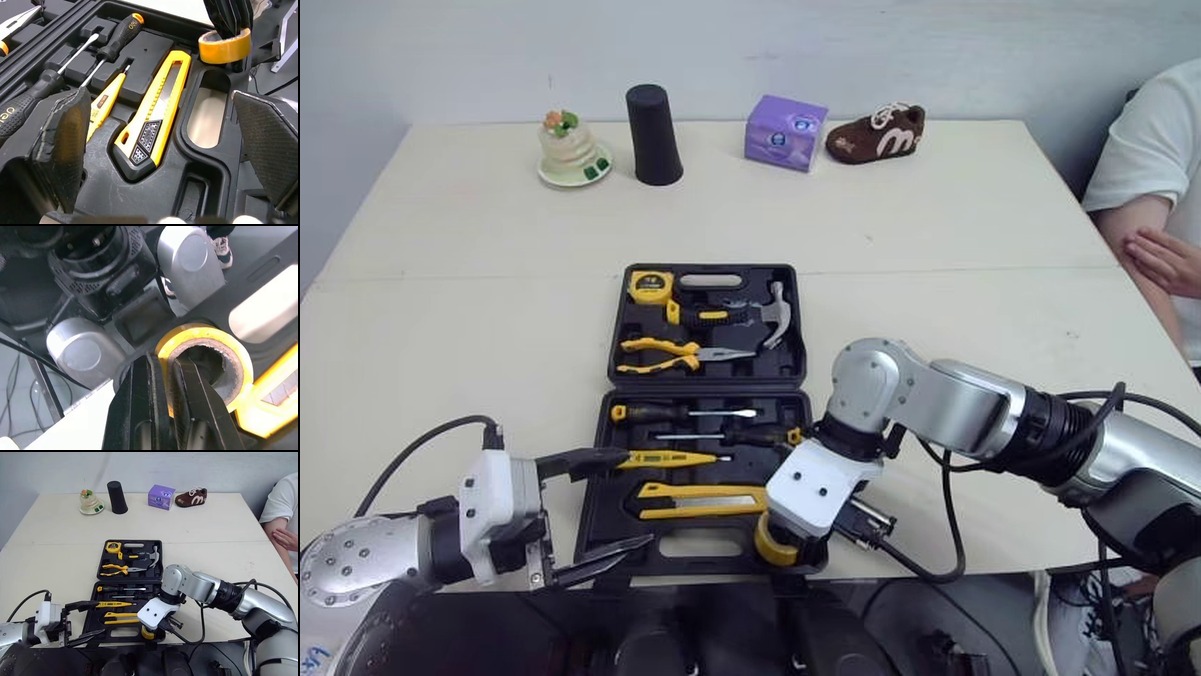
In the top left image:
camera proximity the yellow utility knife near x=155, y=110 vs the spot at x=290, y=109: the spot at x=290, y=109
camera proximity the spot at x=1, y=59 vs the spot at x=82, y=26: the spot at x=1, y=59
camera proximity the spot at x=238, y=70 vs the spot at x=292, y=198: the spot at x=292, y=198
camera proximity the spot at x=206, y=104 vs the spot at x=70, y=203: the spot at x=70, y=203
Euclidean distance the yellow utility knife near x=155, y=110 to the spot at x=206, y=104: 0.060 m
